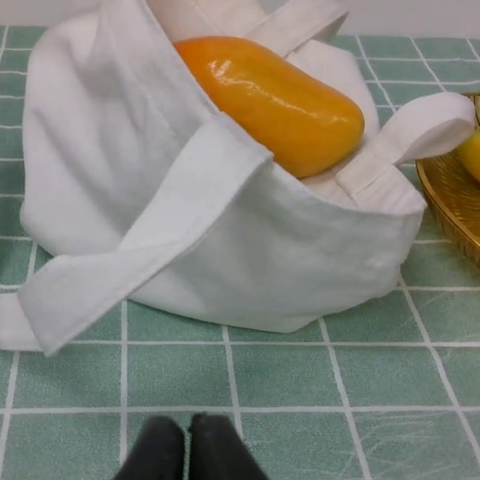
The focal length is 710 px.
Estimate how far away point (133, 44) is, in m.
0.267
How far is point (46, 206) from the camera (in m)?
0.324
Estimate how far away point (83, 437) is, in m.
0.278
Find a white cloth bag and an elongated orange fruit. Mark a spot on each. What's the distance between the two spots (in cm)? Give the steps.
White cloth bag: pixel (179, 227), depth ≈ 22.2 cm
Elongated orange fruit: pixel (301, 119), depth ≈ 35.1 cm
Offset across the image ≈ 8.9 cm
Depth offset = 35.1 - 22.2 = 12.9 cm
Total distance = √(offset across the image² + depth offset²) = √(8.9² + 12.9²) = 15.7 cm
